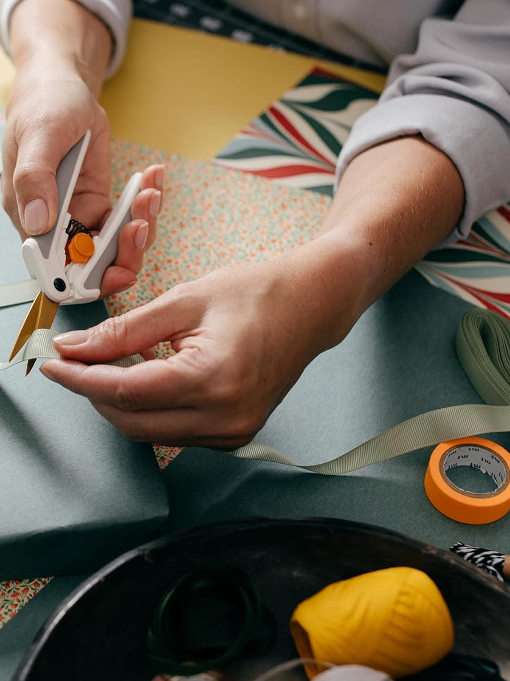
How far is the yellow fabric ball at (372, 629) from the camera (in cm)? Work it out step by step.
Edge pixels: (290, 622), (453, 622)
True size ≈ 8.8 cm
Apparent size = 453 - 290 = 163 px
Focal length ≈ 880 px
Depth = focal length * true size / apparent size = 880 * 8.8 / 163 = 47.5 cm
